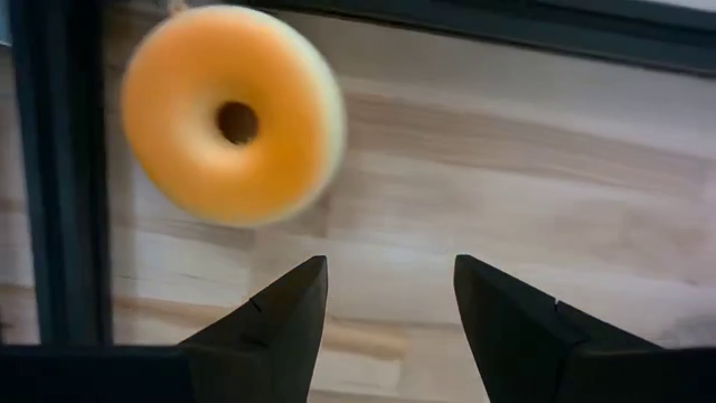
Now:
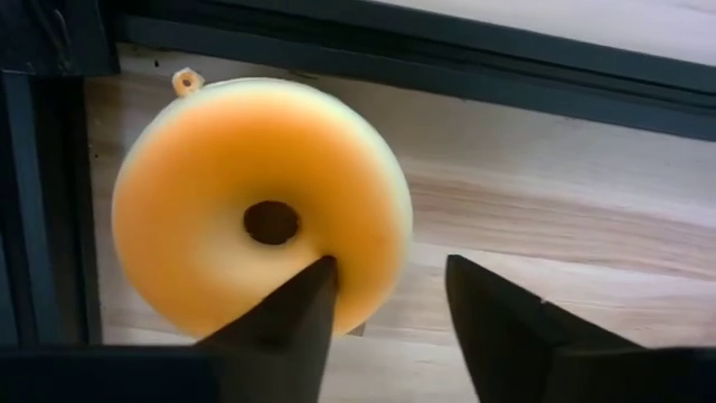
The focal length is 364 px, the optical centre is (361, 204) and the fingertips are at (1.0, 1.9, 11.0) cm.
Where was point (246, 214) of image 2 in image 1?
[220, 111]
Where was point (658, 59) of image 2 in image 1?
out of view
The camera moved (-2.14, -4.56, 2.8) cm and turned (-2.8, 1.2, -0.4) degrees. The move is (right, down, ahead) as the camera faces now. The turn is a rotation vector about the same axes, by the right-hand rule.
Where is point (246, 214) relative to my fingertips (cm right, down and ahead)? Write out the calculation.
Same point in image 1: (220, 111)
Lens distortion: small
Without the rotation = (220, 111) rotated by (2.8, -1.2, 0.4) degrees = (210, 90)
Shift in y = 90 − 214 = -124 px
Pixels from centre = 90 − 204 = -114 px
Depth = (focal length × move down − pixels from centre × move ahead) / shift = (364 × (-4.56) − (-114) × 2.8) / (-124) = (-1659.84 − (-319.2)) / (-124) = -1340.64 / (-124) = 10.8 cm
Right of the camera = (x − centre x) × depth / focal length = (246 − 361) × 10.8 / 364 = -3.4 cm
Down from the camera = (y − centre y) × depth / focal length = (214 − 204) × 10.8 / 364 = 0.3 cm
From the fingertips = (right, down, depth) − fingertips = (-3.4, 0.3, 10.8) − (1.0, 1.9, 11.0) = (-4.4, -1.6, -0.2) cm
If I closed now, would that point be between the fingertips? maybe
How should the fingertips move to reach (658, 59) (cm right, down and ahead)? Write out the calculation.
Same point in image 1: out of view, so can't triangulate
Depth ≈ 9.5 cm
Right of the camera = (x − centre x) × depth / focal length = (658 − 361) × 9.5 / 364 = 7.8 cm
Down from the camera = (y − centre y) × depth / focal length = (59 − 204) × 9.5 / 364 = -3.8 cm
From the fingertips = (right, down, depth) − fingertips = (7.8, -3.8, 9.5) − (1.0, 1.9, 11.0) = (6.8, -5.7, -1.5) cm
If I closed now, would that point be between the fingertips? no
